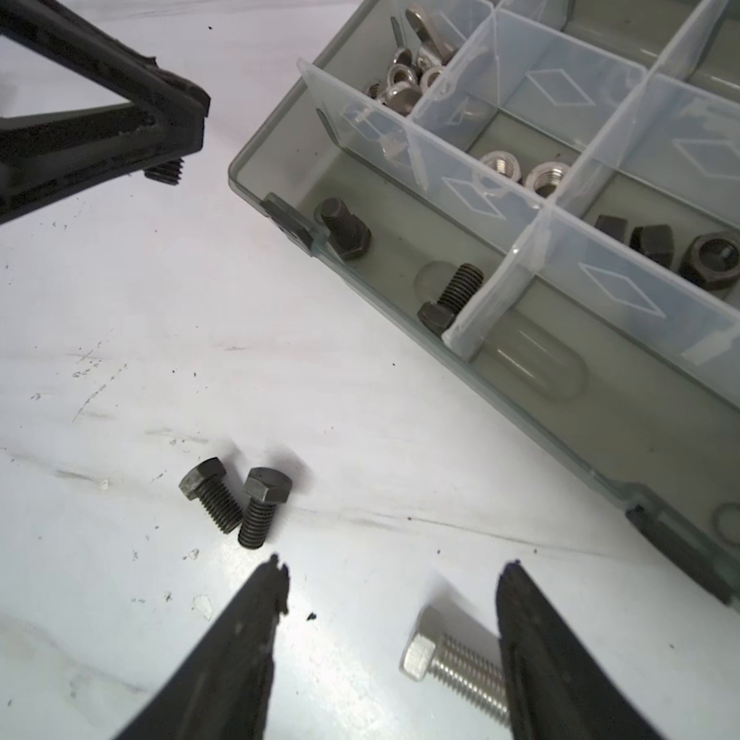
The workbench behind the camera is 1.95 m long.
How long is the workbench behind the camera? 1.95 m
Where's the silver screw at <454, 660> relative to you, gripper frame, all three ways? Give it in centimeters. 2.8 to the right, 8.7 down and 3.1 forward
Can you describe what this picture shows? Black gripper fingers are seen over a white, marble-look surface with loose hardware on it, beside a divided plastic box holding more metal parts.
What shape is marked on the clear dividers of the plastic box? The clear dividers are marked with diamond outlines.
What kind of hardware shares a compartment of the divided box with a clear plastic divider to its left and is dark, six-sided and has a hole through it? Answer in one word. Nuts
